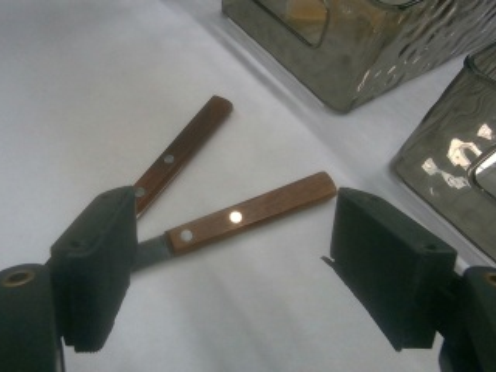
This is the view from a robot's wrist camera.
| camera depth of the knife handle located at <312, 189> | 19 centimeters |
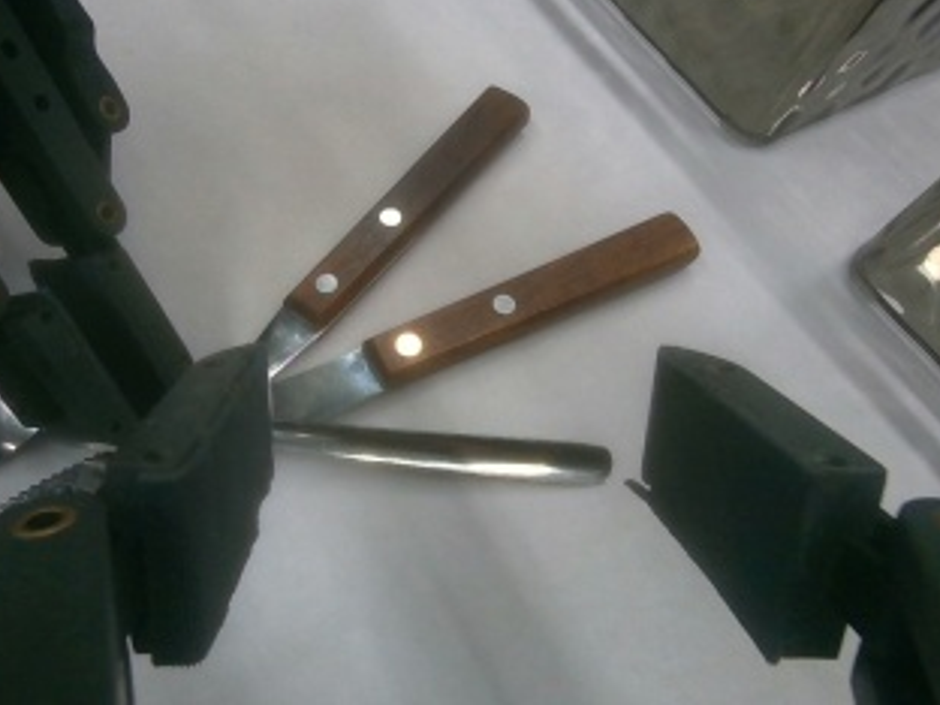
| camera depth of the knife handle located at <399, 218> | 18 centimeters |
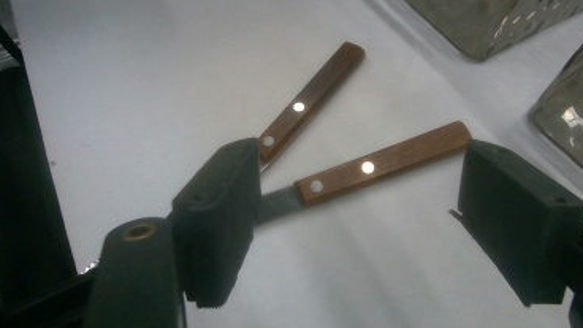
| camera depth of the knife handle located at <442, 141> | 18 centimeters |
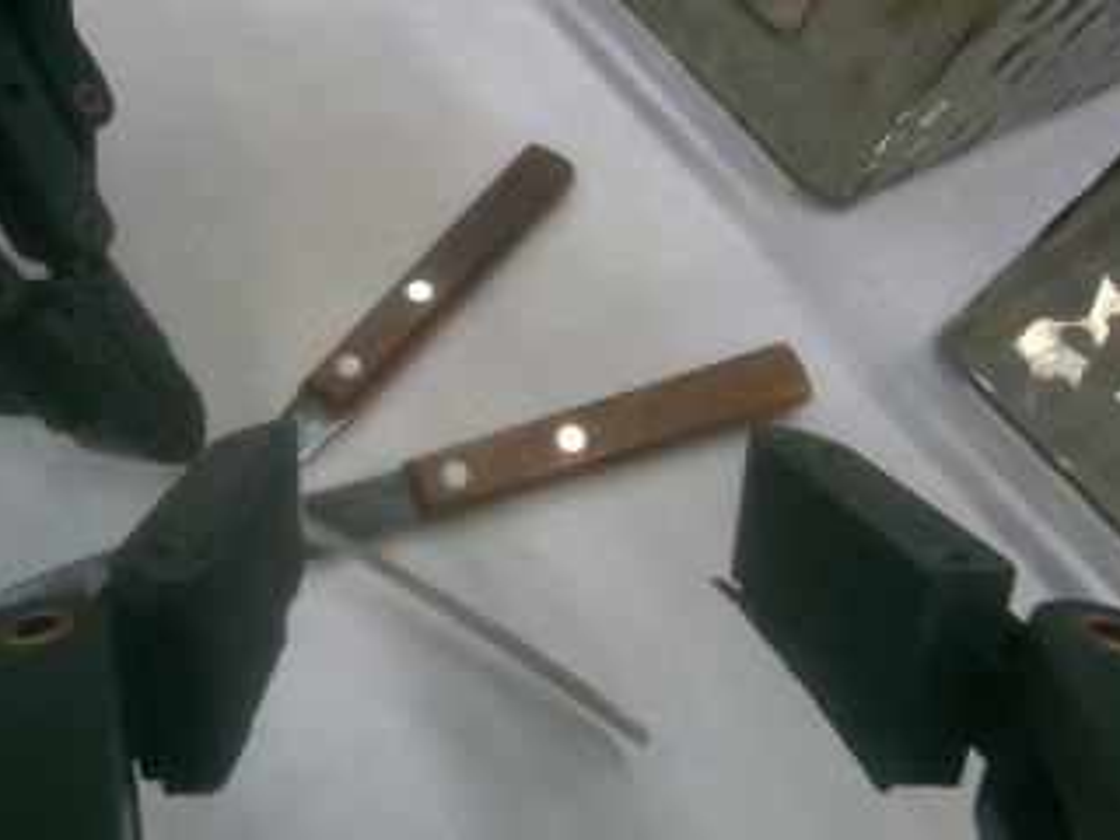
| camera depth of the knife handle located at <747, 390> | 18 centimeters |
